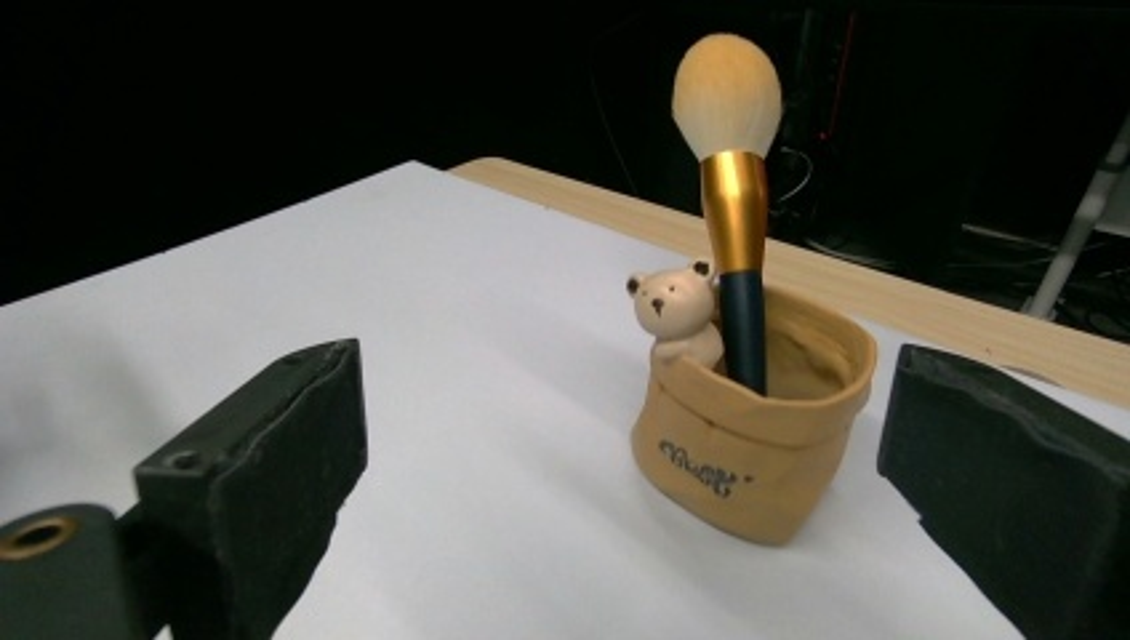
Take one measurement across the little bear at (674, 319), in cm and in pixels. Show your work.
Real size ≈ 3.0 cm
Edges: (670, 269), (677, 354)
Apparent size = √((677 - 670)² + (354 - 269)²) = 85 px
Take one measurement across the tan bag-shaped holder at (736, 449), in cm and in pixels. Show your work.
Real size ≈ 9.5 cm
Edges: (702, 518), (795, 297)
Apparent size = √((795 - 702)² + (518 - 297)²) = 240 px
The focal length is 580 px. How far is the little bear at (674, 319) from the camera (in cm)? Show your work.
Distance from the camera = focal length × real size / apparent size = 580 × 3.0 / 85 = 20.5 cm
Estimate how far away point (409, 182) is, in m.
0.56
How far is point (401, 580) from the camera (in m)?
0.22
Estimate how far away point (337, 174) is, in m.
0.94
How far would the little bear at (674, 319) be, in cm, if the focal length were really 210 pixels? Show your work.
Distance from the camera = focal length × real size / apparent size = 210 × 3.0 / 85 = 7.4 cm
